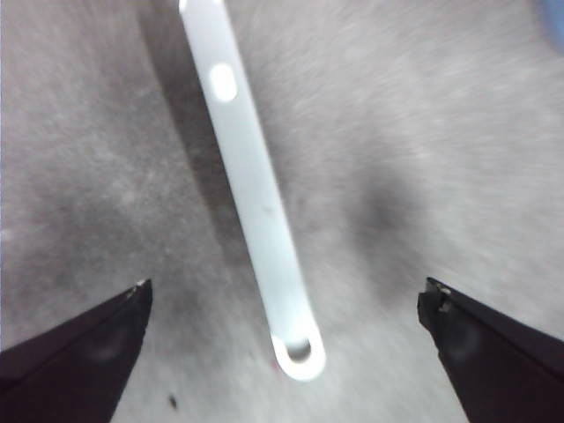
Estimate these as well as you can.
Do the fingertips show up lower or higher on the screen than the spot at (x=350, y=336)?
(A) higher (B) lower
A
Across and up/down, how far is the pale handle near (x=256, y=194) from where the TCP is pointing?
left 14 millimeters / up 19 millimeters
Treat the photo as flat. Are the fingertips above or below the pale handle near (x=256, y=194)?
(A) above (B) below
B
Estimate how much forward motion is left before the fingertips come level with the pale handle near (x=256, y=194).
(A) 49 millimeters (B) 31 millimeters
A
